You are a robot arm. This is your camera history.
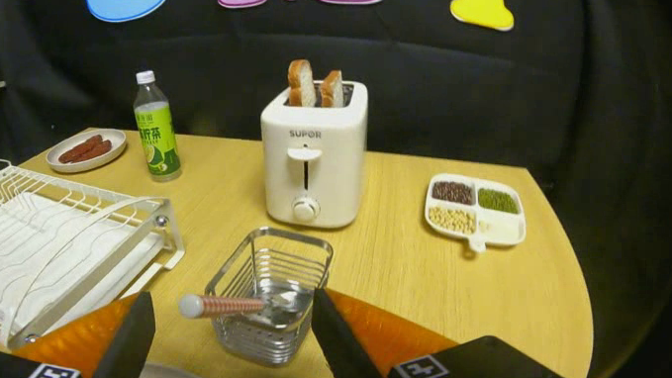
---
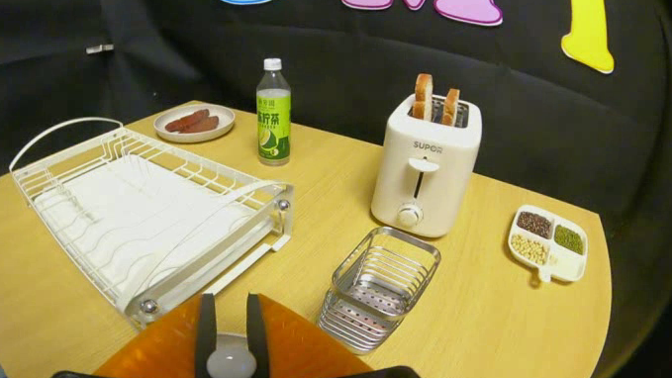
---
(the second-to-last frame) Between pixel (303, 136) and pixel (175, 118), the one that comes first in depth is pixel (303, 136).
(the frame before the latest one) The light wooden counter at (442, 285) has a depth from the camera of 33.5 cm.
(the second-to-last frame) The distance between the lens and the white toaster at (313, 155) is 34.9 cm.
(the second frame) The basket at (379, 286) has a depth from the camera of 34.2 cm.
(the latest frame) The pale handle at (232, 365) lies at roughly 7.9 cm from the camera.
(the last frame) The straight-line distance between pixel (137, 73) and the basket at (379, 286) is 104.9 cm.
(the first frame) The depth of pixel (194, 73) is 63.8 cm.
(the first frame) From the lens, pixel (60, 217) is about 36.2 cm away.
